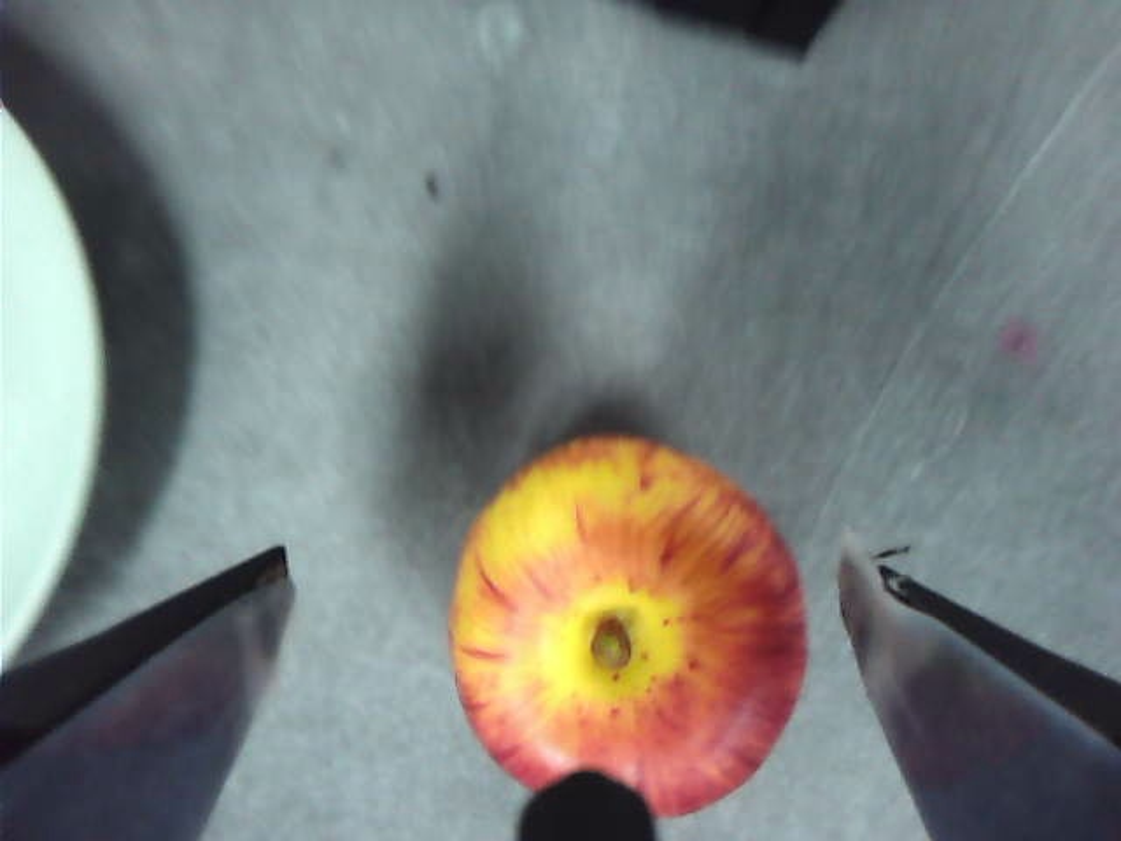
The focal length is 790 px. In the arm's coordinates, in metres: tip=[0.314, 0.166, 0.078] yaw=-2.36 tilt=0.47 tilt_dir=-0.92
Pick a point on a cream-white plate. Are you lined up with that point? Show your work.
Cream-white plate: at (53, 367)
Spot straight below the gripper: (571, 568)
Offset right in the image ≈ -0.114 m
Offset up in the image ≈ 0.040 m
Image right, in the arm's axes = (cos(yaw), sin(yaw)) = (cos(-2.36), sin(-2.36)) = (-0.710, -0.704)
Image up, in the arm's axes = (-sin(yaw), cos(yaw)) = (0.704, -0.710)
Move = offset right · image right + offset up · image up = -0.114 · (-0.710, -0.704) + 0.040 · (0.704, -0.710) = (0.109, 0.052) m
Goal = tip + move = (0.314, 0.166) + (0.109, 0.052) = (0.423, 0.218) m
Length of the move = √(0.109² + 0.052²) = 0.121 m
Lined up (within 0.02 m)? 0.121 ≥ 0.02, so no
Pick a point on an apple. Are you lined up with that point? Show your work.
Apple: at (627, 612)
Spot straight below the gripper: (571, 568)
Offset right in the image ≈ 0.011 m
Offset up in the image ≈ -0.008 m
Image right, in the arm's axes = (cos(yaw), sin(yaw)) = (cos(-2.36), sin(-2.36)) = (-0.710, -0.704)
Image up, in the arm's axes = (-sin(yaw), cos(yaw)) = (0.704, -0.710)
Move = offset right · image right + offset up · image up = 0.011 · (-0.710, -0.704) + (-0.008) · (0.704, -0.710) = (-0.013, -0.002) m
Goal = tip + move = (0.314, 0.166) + (-0.013, -0.002) = (0.301, 0.164) m
Length of the move = √((-0.013)² + (-0.002)²) = 0.013 m
Lined up (within 0.02 m)? 0.013 < 0.02, so yes
